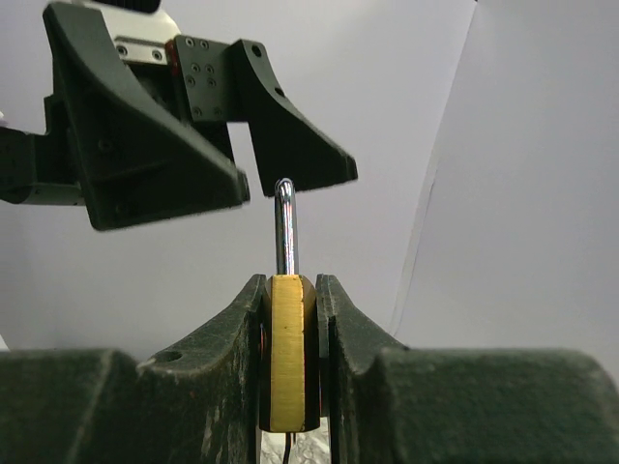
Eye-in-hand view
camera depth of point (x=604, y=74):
64.3 cm
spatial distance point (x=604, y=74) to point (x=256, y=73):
69.6 cm
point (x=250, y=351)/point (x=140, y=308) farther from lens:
point (x=140, y=308)
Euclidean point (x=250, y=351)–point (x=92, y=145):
14.1 cm
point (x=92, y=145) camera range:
16.9 cm
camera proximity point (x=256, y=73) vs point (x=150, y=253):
point (x=256, y=73)
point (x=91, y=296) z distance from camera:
67.8 cm
